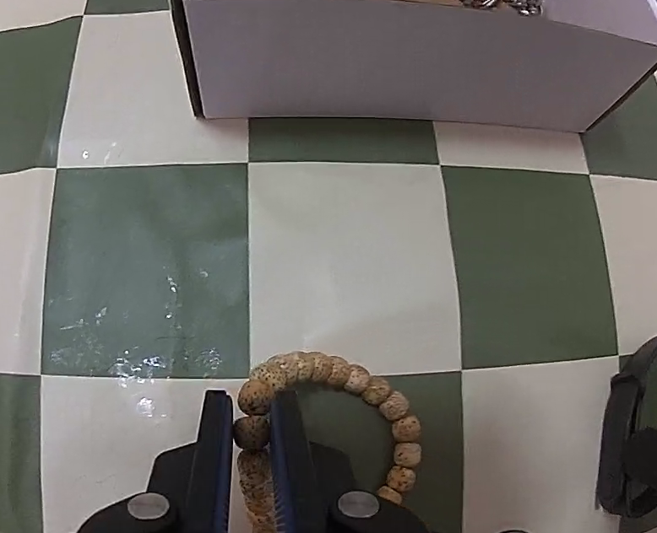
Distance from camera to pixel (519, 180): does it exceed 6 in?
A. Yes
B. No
A.
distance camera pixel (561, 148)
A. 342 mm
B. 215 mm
B.
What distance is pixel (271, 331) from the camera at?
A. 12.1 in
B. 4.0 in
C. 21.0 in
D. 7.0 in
D.
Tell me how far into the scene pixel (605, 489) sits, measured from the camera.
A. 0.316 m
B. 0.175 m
B.
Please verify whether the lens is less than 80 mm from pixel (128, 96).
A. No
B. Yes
A.
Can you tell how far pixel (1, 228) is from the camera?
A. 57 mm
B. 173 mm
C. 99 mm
B.
